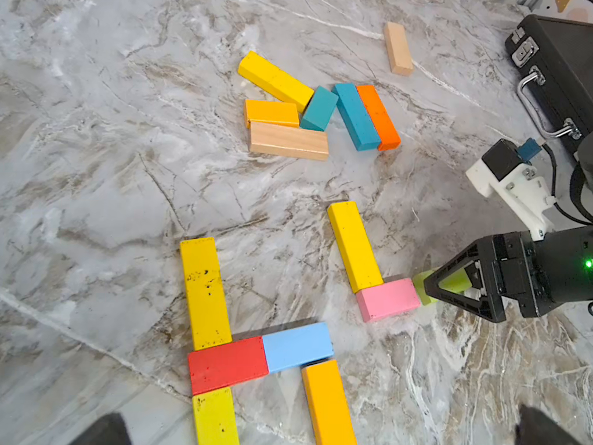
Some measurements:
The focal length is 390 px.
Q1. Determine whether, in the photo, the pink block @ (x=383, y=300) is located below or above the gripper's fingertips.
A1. In the photo, the pink block @ (x=383, y=300) is above the gripper's fingertips.

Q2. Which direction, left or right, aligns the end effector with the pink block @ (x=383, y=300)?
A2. To bring the tool in line with the pink block @ (x=383, y=300), nudge it right.

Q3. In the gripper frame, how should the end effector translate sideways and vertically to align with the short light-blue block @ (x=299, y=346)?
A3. Aligning the claw with the short light-blue block @ (x=299, y=346) in the tool frame takes 18 millimetres left and 161 millimetres down.

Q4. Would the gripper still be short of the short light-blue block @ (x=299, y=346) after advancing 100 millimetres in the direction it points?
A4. Yes

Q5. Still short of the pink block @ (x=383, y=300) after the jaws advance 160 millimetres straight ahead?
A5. Yes

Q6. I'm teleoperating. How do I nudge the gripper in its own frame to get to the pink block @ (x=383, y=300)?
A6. In the end effector's own frame, reaching the pink block @ (x=383, y=300) takes a move of 61 millimetres right, 158 millimetres down and 239 millimetres forward.

